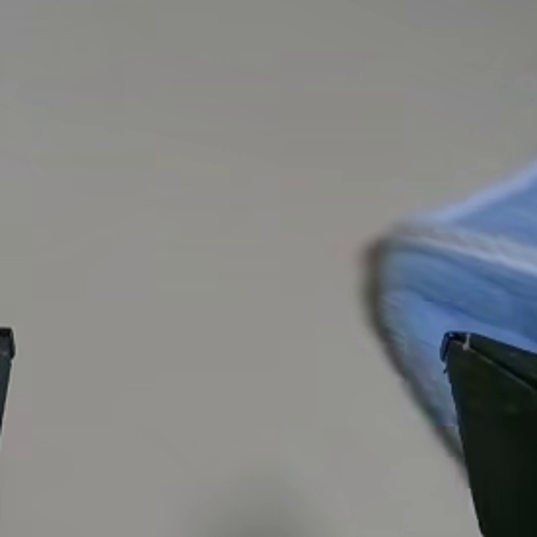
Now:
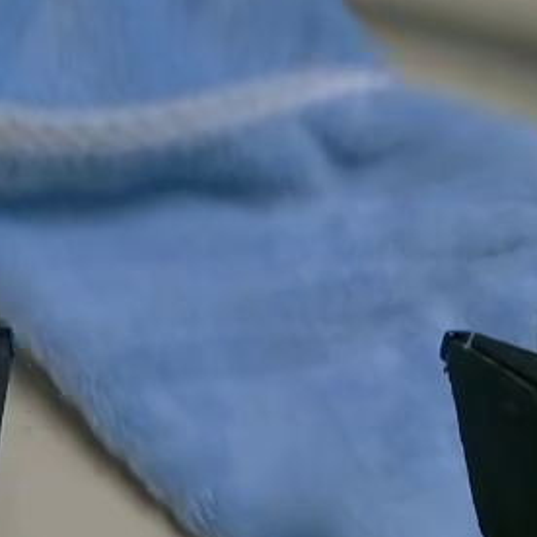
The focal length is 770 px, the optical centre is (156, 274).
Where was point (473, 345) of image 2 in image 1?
on the gripper
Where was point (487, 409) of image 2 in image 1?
on the gripper
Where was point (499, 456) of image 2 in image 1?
on the gripper
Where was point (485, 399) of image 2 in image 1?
on the gripper
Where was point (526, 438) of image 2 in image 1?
on the gripper
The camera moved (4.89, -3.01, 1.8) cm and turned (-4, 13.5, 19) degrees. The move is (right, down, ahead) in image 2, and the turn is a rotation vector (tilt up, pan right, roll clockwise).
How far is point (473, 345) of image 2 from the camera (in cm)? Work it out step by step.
Match in image 1: it moves with the camera, so can't triangulate
Estimated depth ≈ 10.9 cm
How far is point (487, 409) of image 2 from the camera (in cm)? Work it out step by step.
Match in image 1: it moves with the camera, so can't triangulate
Estimated depth ≈ 10.3 cm
